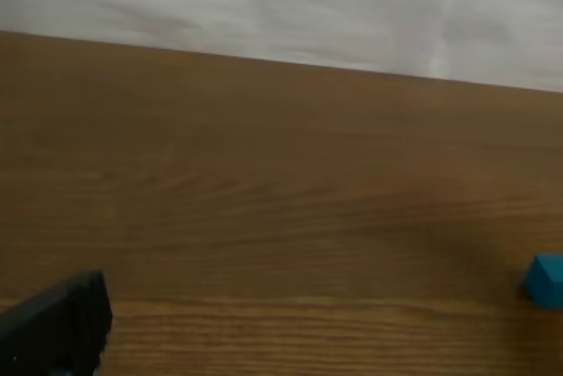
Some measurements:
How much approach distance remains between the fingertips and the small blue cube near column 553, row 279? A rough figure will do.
188 millimeters forward.
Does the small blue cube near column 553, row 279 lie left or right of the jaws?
Confirmed: right.
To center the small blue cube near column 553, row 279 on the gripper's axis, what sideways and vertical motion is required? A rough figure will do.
Go 141 millimeters right and 168 millimeters down.
